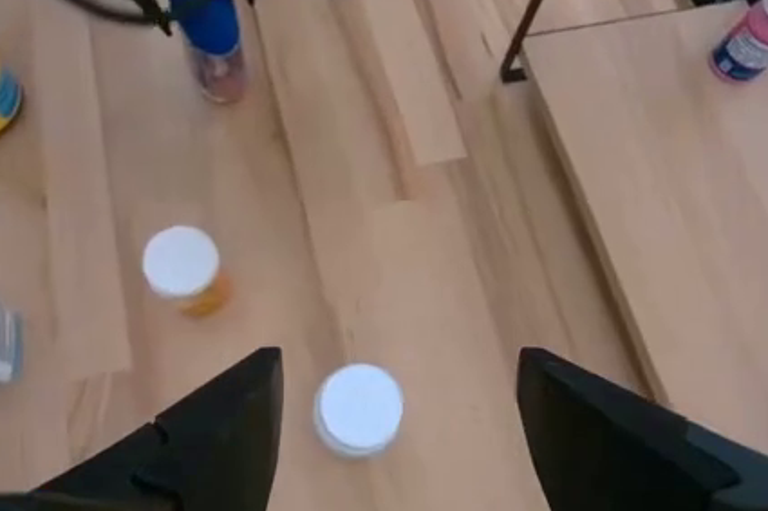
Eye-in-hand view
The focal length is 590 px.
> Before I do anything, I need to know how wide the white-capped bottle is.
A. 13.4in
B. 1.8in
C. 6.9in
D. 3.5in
B.
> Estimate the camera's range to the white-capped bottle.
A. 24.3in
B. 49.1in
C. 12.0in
C.
